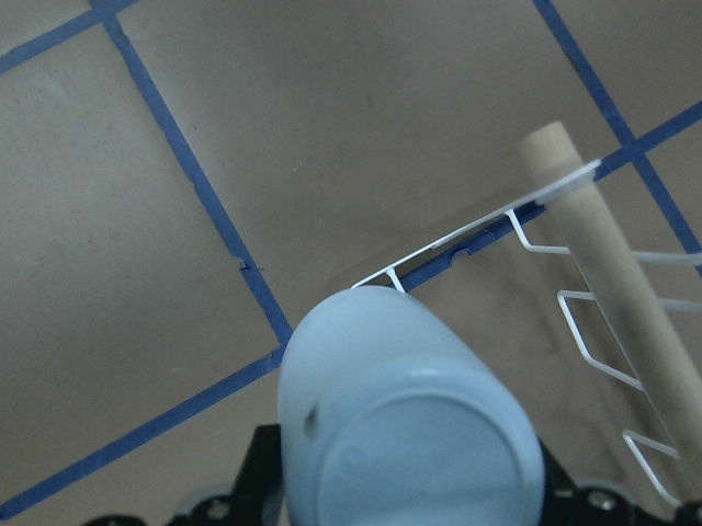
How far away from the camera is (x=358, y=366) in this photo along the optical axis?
13.1cm

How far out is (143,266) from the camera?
0.999 feet

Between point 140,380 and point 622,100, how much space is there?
33.7 centimetres

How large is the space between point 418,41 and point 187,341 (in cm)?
23.0

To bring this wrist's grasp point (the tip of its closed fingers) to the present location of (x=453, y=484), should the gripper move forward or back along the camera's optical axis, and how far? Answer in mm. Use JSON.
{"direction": "back", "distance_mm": 36}

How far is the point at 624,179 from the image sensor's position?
0.311 metres

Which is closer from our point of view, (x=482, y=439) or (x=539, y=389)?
(x=482, y=439)

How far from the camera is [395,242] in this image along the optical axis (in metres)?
0.306

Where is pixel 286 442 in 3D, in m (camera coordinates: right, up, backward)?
(-0.017, -0.047, -0.134)

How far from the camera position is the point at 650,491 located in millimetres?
298

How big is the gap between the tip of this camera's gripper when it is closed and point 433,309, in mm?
151

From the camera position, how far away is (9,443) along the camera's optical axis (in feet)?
0.975

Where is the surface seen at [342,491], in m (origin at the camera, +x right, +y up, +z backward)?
(-0.002, -0.054, -0.120)

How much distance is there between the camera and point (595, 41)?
1.037ft

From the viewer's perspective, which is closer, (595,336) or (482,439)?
(482,439)

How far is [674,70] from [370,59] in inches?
7.44

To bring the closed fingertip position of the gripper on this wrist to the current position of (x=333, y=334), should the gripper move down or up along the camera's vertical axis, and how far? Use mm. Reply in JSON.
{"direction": "up", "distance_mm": 35}

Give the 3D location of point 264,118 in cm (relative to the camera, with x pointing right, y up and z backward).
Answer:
(-5.4, 8.8, -31.1)

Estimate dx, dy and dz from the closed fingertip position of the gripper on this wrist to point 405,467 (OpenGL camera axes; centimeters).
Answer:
(0.1, 0.9, 3.9)

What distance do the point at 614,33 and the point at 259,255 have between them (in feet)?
0.852

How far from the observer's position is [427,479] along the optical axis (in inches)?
4.83

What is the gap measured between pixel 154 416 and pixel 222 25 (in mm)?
240

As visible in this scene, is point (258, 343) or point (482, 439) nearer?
point (482, 439)

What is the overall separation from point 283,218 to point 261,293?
47mm

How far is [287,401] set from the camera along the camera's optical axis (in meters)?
0.152
